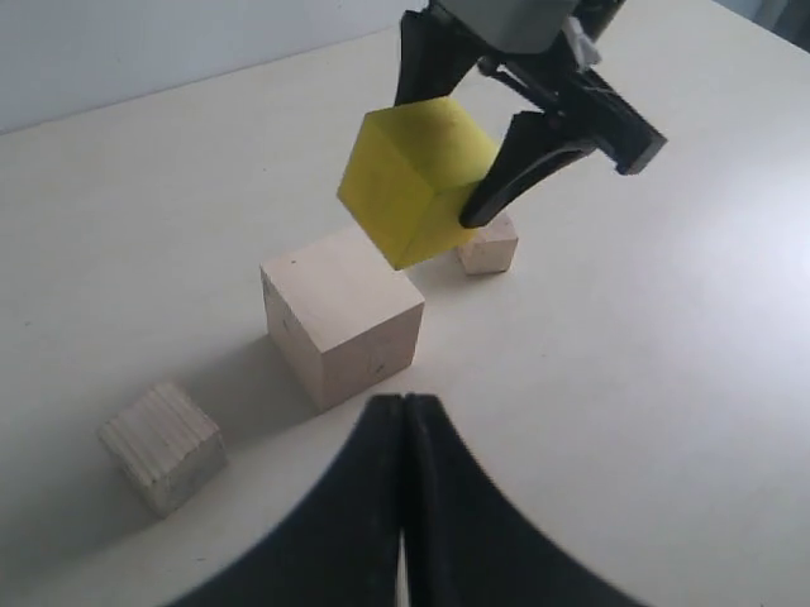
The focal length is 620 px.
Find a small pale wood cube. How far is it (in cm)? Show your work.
Location: (167, 448)
Edge pixels: (135, 403), (199, 487)
Span in the image = √((199 − 135)² + (487 − 403)²) = 106 px
Real span ≈ 6.4 cm
Depth = focal length × real span / span in the image = 620 × 6.4 / 106 = 37.4 cm
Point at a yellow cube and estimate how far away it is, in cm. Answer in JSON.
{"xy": [423, 154], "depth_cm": 28.1}
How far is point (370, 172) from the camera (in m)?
0.293
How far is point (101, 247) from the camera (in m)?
0.507
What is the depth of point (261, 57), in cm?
69.1
